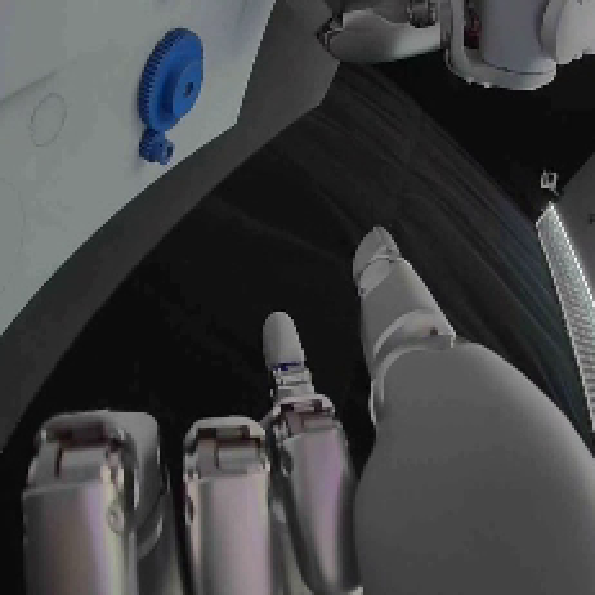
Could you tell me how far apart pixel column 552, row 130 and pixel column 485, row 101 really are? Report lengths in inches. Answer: ~23.3 in
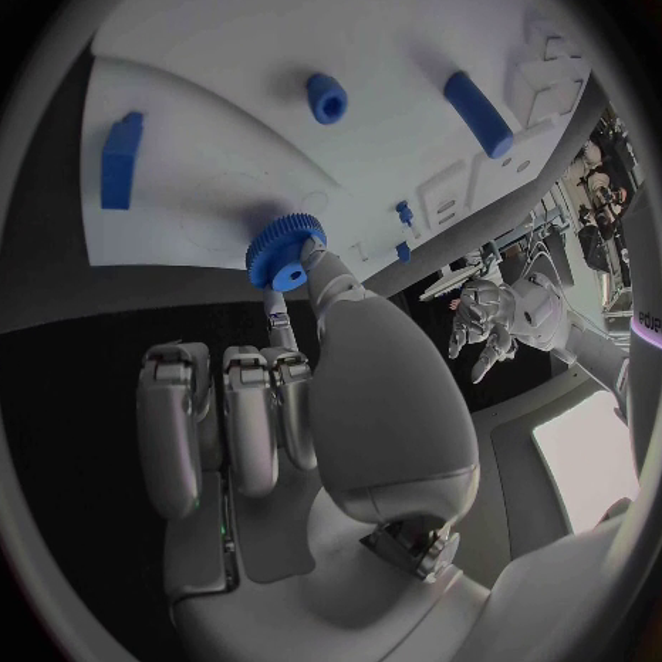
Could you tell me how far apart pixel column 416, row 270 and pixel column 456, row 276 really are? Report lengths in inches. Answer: ~43.6 in
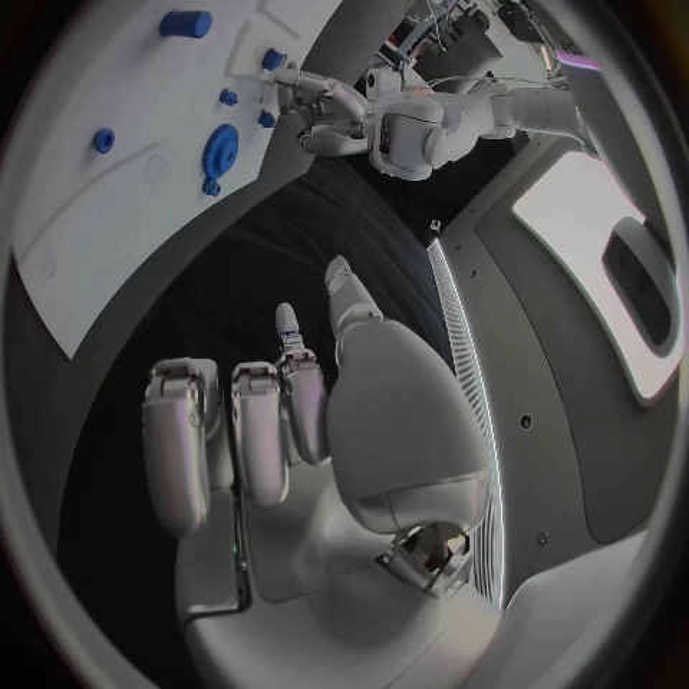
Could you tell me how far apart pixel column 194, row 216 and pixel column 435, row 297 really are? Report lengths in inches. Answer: ~92.6 in
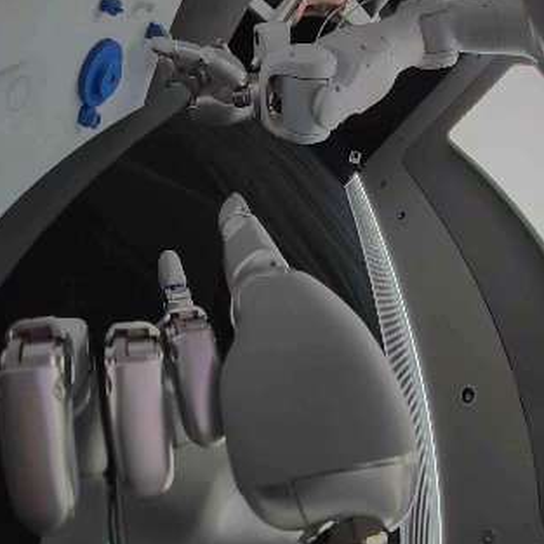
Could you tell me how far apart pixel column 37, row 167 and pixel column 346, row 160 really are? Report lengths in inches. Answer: ~125.5 in
